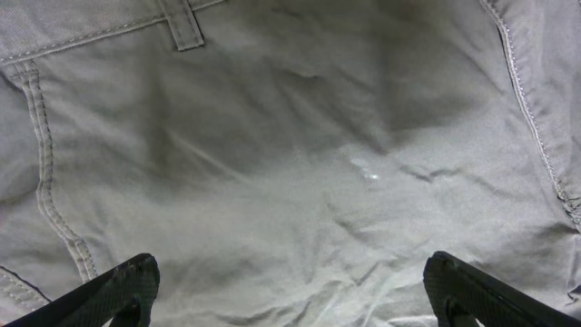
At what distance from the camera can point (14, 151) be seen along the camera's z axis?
132 millimetres

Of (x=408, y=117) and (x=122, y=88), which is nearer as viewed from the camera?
(x=122, y=88)

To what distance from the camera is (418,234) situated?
0.18 m

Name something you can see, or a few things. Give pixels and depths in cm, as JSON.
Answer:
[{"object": "fabric", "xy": [300, 163], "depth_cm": 15.1}]

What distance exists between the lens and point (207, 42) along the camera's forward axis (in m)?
0.13

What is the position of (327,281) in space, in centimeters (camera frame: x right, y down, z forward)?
(2.0, 7.1, 17.9)

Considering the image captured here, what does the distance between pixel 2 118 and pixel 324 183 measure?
0.15 metres

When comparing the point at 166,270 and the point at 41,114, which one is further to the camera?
the point at 166,270

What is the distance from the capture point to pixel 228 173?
148 mm

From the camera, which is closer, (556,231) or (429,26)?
(429,26)

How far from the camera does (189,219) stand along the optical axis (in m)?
0.15

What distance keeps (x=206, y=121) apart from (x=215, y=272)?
0.09 meters

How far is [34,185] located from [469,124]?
0.721 ft

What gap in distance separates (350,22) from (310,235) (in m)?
0.11

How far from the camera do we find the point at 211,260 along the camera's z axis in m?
0.16

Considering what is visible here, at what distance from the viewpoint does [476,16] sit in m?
0.14

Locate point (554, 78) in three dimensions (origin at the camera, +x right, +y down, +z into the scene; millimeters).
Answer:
(136, -45, 152)

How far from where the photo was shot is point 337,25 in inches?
5.15
